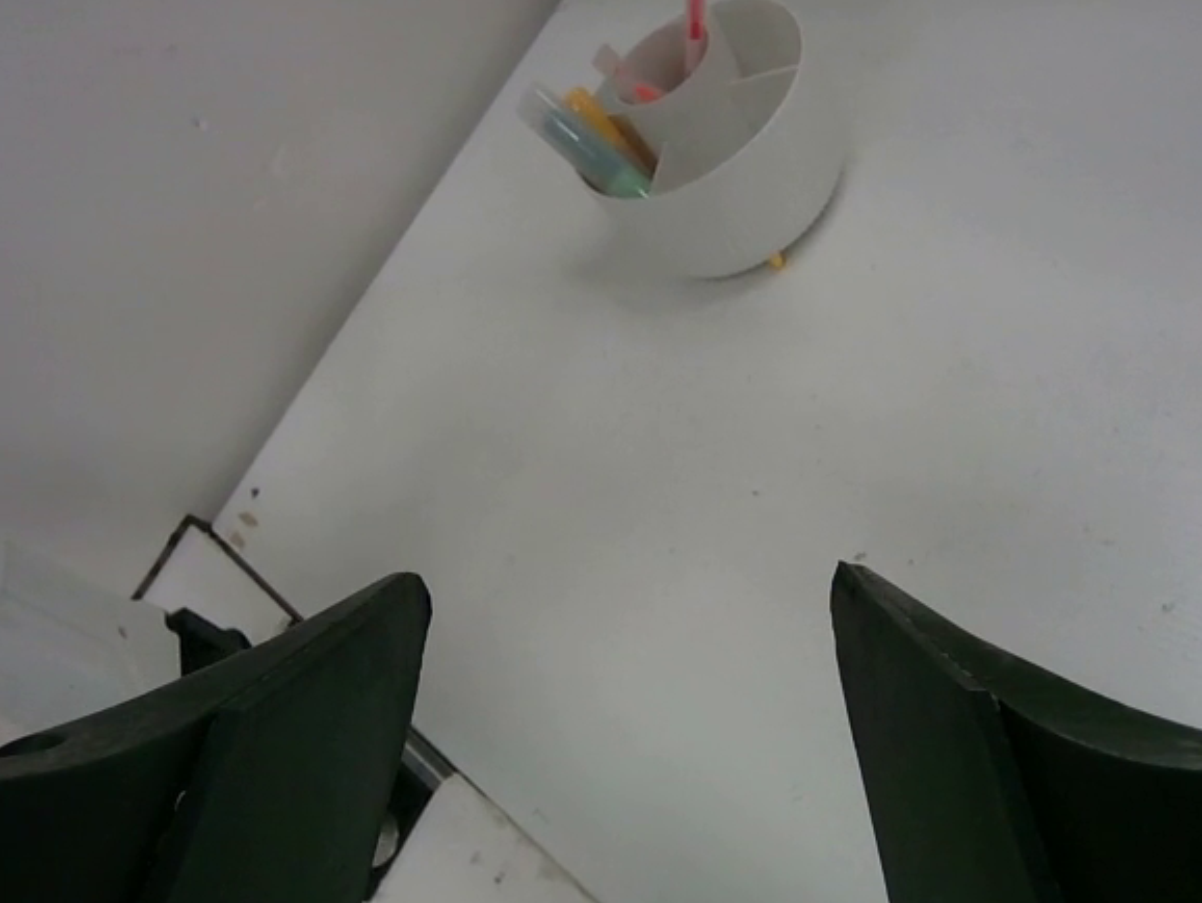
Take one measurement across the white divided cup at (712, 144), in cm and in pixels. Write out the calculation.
Real size ≈ 13.9 cm
Edge pixels: (659, 30), (766, 258)
Size in pixels = √((766 − 659)² + (258 − 30)²) = 252 px
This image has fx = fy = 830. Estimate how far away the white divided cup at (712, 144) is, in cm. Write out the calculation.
Depth = focal length × real size / size in pixels = 830 × 13.9 / 252 = 45.8 cm
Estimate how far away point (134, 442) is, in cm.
65.9
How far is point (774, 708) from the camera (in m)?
0.39
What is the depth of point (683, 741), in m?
0.40
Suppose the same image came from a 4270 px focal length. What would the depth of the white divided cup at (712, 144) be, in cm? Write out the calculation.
Depth = focal length × real size / size in pixels = 4270 × 13.9 / 252 = 235.5 cm
